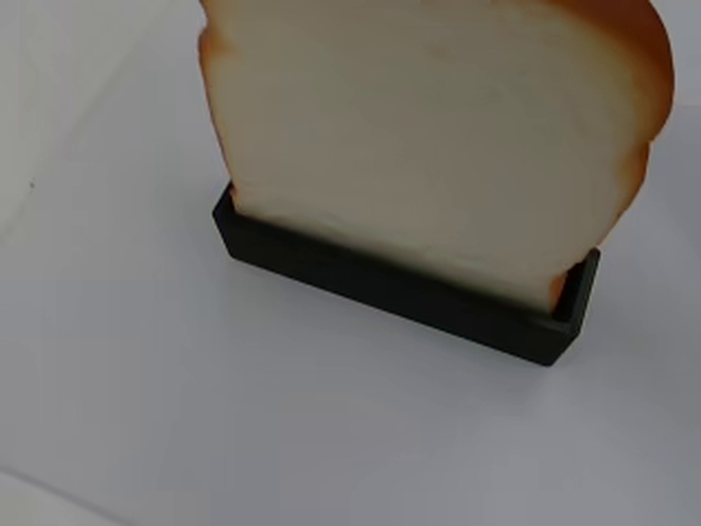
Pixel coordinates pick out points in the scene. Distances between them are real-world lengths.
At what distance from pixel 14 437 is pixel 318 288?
0.348ft

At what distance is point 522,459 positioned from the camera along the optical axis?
0.202 m

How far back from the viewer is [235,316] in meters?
0.226

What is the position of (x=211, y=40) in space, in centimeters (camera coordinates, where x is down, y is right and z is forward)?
(-5.4, -3.4, 16.1)

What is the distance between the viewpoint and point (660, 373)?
8.40 inches

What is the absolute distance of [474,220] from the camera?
0.591ft

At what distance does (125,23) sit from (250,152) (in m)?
0.137

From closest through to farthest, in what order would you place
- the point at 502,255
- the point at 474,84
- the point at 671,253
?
the point at 474,84 < the point at 502,255 < the point at 671,253

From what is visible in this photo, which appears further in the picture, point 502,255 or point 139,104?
point 139,104

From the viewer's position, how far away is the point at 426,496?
0.198 metres

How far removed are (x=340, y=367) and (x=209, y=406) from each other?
43mm

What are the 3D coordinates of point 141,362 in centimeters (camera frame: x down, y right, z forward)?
(3.3, -7.0, 21.9)

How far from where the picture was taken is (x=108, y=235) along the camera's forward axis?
0.789 ft

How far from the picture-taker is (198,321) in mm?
225

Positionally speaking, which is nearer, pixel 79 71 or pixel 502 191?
pixel 502 191

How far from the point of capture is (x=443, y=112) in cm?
15.5

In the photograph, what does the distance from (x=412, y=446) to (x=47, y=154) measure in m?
0.175

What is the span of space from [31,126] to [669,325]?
0.804 feet

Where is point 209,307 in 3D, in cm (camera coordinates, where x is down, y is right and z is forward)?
(1.5, -4.9, 22.7)

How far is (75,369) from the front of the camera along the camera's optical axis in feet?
0.716

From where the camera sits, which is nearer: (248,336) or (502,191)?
(502,191)

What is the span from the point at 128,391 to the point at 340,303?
0.243 ft

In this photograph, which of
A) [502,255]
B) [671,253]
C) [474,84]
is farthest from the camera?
[671,253]
